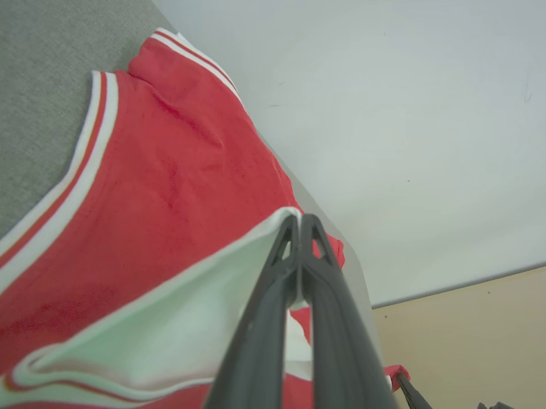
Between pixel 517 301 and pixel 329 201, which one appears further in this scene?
pixel 517 301

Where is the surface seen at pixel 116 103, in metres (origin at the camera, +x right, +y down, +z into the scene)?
(-0.117, -0.076, 0.216)

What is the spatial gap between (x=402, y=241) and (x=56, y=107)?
90.4 centimetres

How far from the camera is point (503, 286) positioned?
88.3 centimetres

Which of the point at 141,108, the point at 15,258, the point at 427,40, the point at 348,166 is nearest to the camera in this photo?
the point at 15,258

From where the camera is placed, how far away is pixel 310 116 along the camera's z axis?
1.844 feet

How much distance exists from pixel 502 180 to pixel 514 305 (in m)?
0.483

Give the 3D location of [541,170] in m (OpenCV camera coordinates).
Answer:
(0.734, -0.095, 0.674)

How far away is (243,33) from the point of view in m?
0.456

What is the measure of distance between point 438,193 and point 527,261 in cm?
63.4

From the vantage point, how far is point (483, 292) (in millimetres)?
916

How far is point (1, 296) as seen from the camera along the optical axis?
0.122 m

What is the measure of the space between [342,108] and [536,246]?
3.127 feet

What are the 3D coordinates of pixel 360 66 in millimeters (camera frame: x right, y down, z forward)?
(161, -254, 499)

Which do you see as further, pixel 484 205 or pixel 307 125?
pixel 484 205

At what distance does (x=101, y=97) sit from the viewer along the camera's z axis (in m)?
0.211

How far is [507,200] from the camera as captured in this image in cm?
74.8

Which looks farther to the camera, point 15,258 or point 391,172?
point 391,172

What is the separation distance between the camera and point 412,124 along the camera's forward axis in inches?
22.80

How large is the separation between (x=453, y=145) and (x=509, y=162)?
0.192 metres

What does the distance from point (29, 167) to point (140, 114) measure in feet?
0.307

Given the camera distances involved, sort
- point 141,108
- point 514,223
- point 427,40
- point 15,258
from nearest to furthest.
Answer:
point 15,258, point 141,108, point 427,40, point 514,223

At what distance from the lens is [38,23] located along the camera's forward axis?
0.640ft
